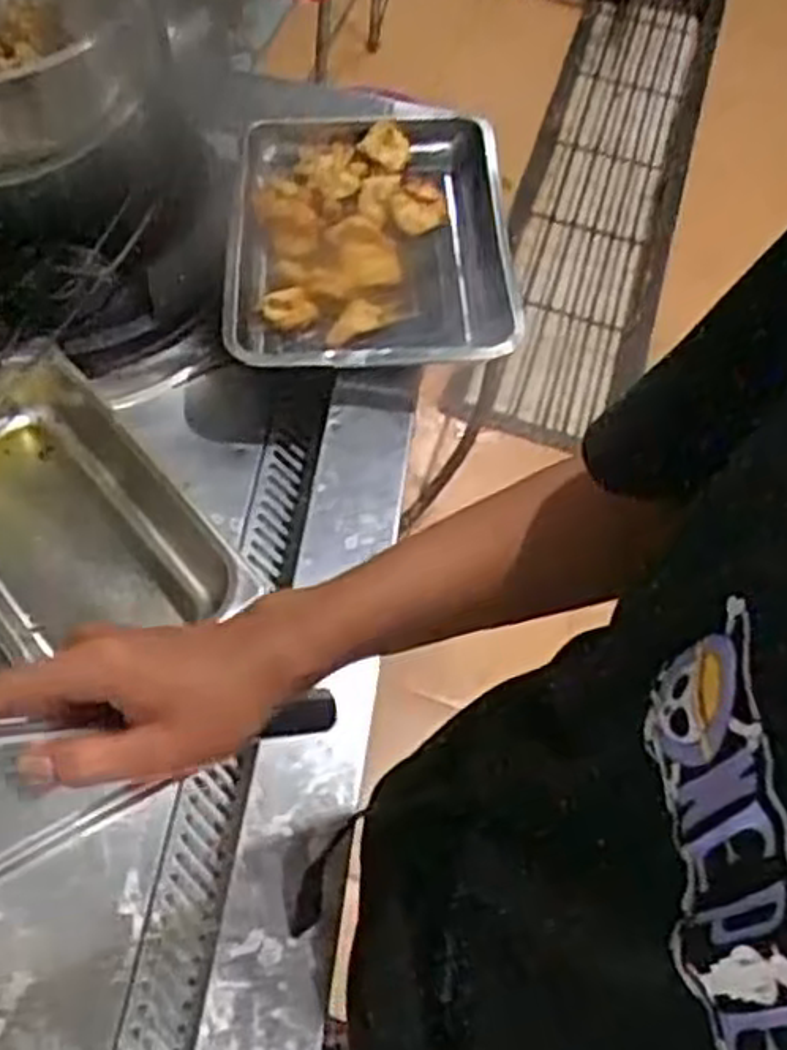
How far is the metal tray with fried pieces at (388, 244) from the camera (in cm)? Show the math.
Endpoints: (225, 254), (510, 254)
Physical size ≈ 26.6 cm
Size in pixels = 510 - 225 = 285 px
Focal length ≈ 1020 px
Distance = focal length · physical size / size in pixels = 1020 · 26.6 / 285 = 95.2 cm
